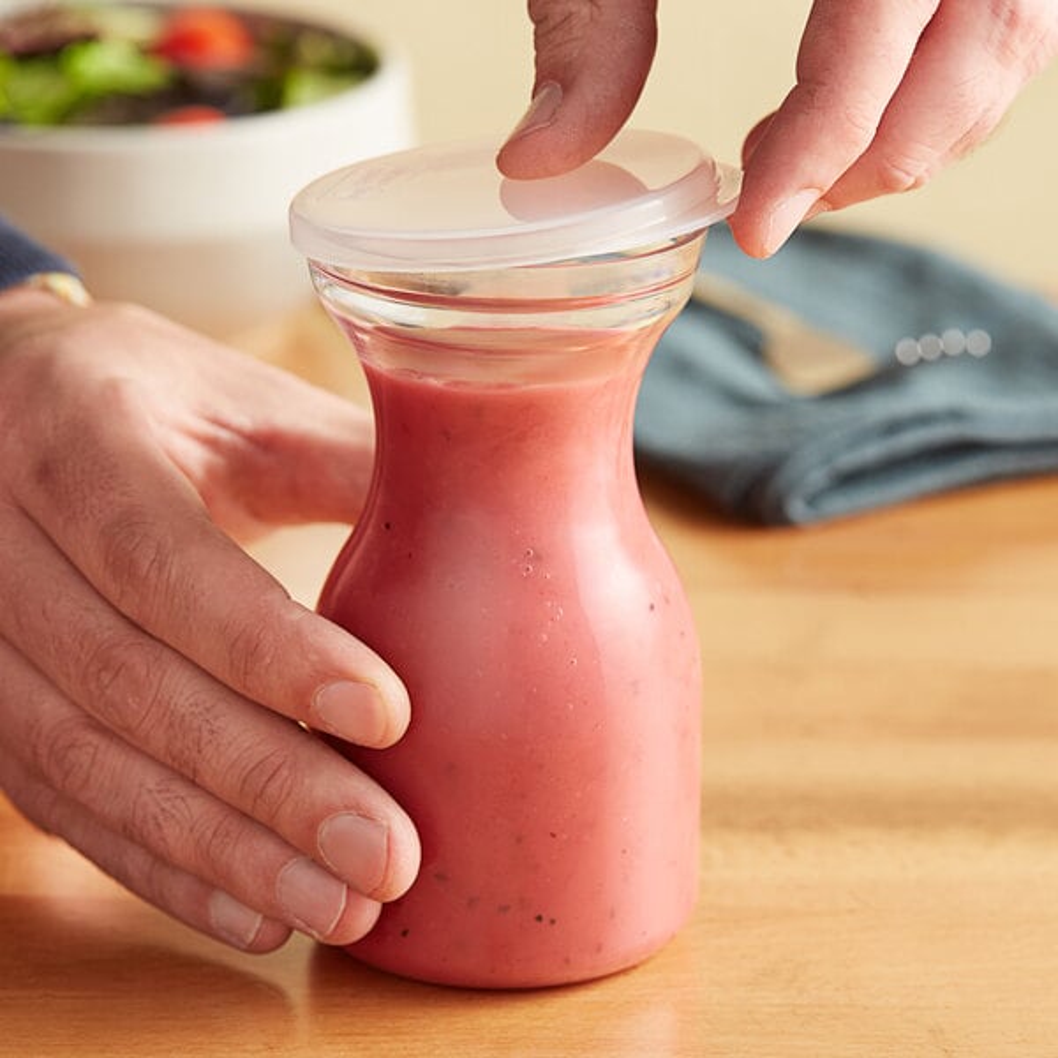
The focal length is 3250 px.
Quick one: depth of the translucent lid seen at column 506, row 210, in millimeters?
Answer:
approximately 612 mm
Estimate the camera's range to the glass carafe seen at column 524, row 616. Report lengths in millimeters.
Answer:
approximately 629 mm
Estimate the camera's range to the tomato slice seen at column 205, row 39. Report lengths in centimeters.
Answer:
approximately 110.5 cm
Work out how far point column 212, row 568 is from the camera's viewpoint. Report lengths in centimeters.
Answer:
approximately 64.8 cm
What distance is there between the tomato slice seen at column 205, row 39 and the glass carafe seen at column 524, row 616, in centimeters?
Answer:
approximately 52.2 cm
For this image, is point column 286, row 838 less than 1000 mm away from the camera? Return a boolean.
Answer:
true
